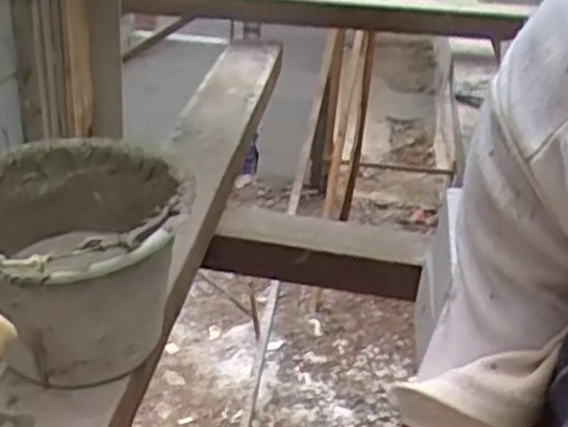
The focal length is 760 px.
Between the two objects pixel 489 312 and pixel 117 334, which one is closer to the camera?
pixel 489 312

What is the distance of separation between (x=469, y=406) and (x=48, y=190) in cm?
73.6

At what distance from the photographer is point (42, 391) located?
824 millimetres

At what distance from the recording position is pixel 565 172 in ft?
0.83

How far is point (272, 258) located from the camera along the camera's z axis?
1254 mm

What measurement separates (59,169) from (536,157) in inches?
30.72

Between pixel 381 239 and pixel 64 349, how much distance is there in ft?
2.27

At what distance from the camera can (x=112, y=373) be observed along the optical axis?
840 mm

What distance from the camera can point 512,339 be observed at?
0.30 m

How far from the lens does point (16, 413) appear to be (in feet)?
2.63

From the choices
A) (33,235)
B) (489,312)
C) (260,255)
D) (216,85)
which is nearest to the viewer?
(489,312)

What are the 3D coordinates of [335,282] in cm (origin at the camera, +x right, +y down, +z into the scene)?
(8.7, 11.6, 128.7)

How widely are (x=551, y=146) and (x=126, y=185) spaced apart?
2.432ft

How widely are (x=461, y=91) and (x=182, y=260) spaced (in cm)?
105.7

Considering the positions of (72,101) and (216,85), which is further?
(72,101)

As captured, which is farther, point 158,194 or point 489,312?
point 158,194

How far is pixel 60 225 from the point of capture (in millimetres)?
941

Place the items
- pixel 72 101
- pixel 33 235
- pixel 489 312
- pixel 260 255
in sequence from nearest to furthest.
1. pixel 489 312
2. pixel 33 235
3. pixel 260 255
4. pixel 72 101

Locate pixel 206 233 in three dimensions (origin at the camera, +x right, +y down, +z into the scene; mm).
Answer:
(-134, 35, 1321)

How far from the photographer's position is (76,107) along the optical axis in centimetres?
241.8

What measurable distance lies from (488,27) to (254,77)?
2.419 feet

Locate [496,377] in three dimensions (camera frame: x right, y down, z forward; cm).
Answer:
(8.1, 6.3, 29.5)

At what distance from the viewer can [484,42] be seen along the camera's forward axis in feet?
7.53
